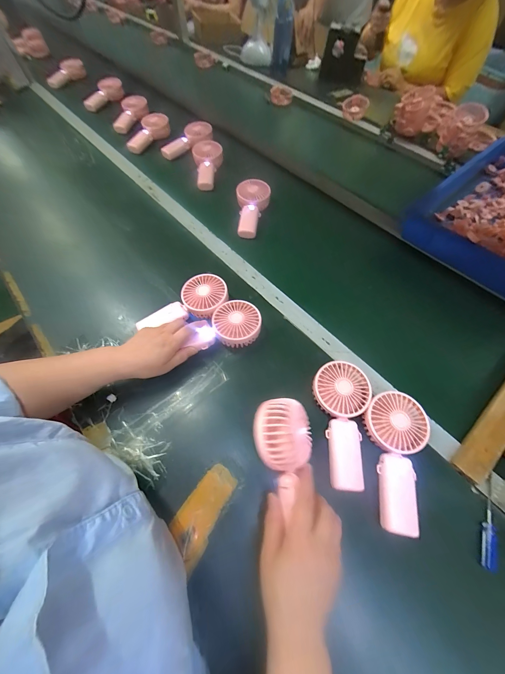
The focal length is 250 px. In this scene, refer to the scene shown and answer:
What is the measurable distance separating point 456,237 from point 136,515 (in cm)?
75.0

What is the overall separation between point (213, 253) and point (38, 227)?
42.33 inches

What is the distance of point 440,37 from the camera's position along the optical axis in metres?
0.969

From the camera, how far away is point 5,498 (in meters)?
0.190

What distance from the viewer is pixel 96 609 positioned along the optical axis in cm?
17.4

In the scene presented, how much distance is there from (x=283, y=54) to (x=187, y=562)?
65.25 inches

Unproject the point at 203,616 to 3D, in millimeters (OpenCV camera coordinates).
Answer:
(-65, 371, 331)

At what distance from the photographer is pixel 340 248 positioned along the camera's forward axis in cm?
60.0

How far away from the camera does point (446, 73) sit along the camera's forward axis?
1.017 metres

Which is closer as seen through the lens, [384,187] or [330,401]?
[330,401]

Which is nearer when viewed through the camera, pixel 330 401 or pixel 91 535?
pixel 91 535

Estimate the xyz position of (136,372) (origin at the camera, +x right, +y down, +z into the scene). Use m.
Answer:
(-0.175, 0.053, 0.376)

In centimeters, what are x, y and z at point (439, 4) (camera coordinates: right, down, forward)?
(68.6, -121.7, 91.2)

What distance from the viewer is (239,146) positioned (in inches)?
32.04

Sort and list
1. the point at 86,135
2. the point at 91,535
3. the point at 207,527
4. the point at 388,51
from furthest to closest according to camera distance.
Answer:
the point at 388,51, the point at 86,135, the point at 207,527, the point at 91,535

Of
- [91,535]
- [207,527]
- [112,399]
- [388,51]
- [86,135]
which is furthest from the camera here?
[388,51]

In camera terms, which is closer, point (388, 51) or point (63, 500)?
point (63, 500)

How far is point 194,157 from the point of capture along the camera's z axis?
750mm

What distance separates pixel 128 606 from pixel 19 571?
8.0 centimetres

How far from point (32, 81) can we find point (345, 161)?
4.021 feet

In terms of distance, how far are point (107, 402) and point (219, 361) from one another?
0.199m

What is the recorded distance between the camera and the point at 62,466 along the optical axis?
0.228 metres

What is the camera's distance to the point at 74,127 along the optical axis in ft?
2.781
